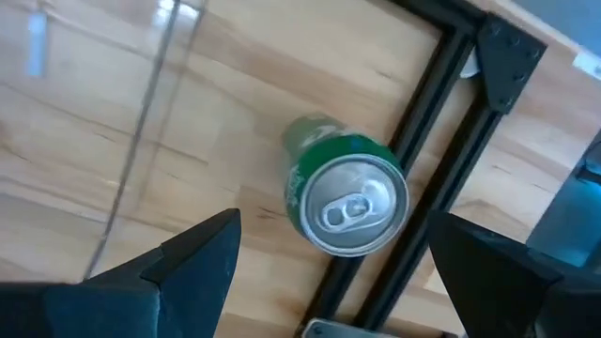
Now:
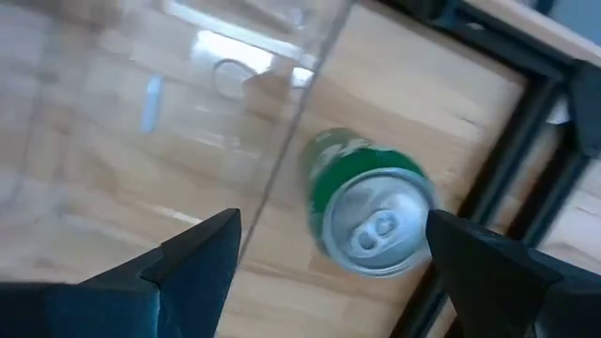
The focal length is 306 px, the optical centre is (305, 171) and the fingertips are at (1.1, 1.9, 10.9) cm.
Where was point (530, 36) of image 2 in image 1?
out of view
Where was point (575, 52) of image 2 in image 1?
[483, 3]
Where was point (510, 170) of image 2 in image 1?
[425, 125]
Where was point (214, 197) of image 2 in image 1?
[110, 147]
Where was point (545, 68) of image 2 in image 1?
[456, 19]
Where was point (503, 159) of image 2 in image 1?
[418, 114]
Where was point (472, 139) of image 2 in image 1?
[390, 94]
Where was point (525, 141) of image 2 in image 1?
[438, 95]
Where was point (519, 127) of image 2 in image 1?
[433, 81]
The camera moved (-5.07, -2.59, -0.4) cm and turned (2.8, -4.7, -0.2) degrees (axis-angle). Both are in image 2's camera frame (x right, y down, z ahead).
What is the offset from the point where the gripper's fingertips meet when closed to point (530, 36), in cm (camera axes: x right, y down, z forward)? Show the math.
Match in image 1: out of view, so can't triangulate
Estimated depth ≈ 22.4 cm
Right of the camera ≈ 16.7 cm
Down from the camera ≈ -10.1 cm
Offset = (right, down, depth) − fingertips = (16.7, -10.1, 22.4) − (1.1, 1.9, 10.9) = (15.6, -12.0, 11.5) cm
Would closing now pinch that exact spot? no
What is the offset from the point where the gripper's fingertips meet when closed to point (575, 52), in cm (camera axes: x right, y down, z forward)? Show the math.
Match in image 1: (483, 3)
Lens distortion: small
Without the rotation = (483, 3) rotated by (-2.8, 4.7, 0.2) degrees = (514, 14)
Disparity in x = 514 − 575 = -61 px
Pixels from centre = 514 − 305 = 209 px
Depth = (focal length × move right − pixels from centre × move ahead) ÷ disparity = (306 × (-5.07) − 209 × (-0.4)) ÷ (-61) = (-1551.42 − (-83.6)) ÷ (-61) = -1467.82 ÷ (-61) = 24.1 cm
Right of the camera ≈ 21.5 cm
Down from the camera ≈ -9.5 cm
Offset = (right, down, depth) − fingertips = (21.5, -9.5, 24.1) − (1.1, 1.9, 10.9) = (20.4, -11.4, 13.2) cm
Would closing now pinch that exact spot? no
